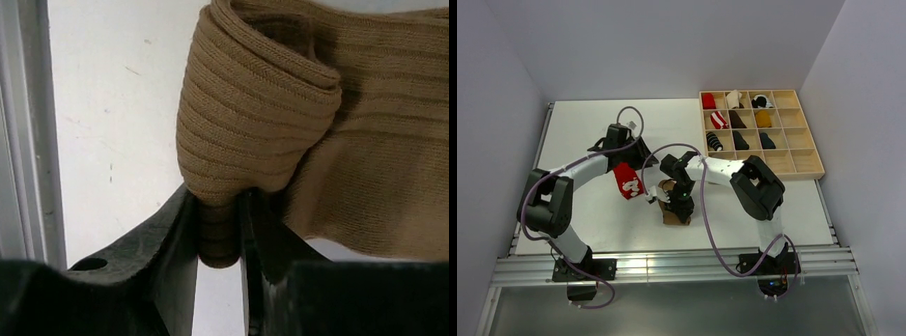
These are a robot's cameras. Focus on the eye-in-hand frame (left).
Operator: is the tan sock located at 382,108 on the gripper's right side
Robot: Yep.
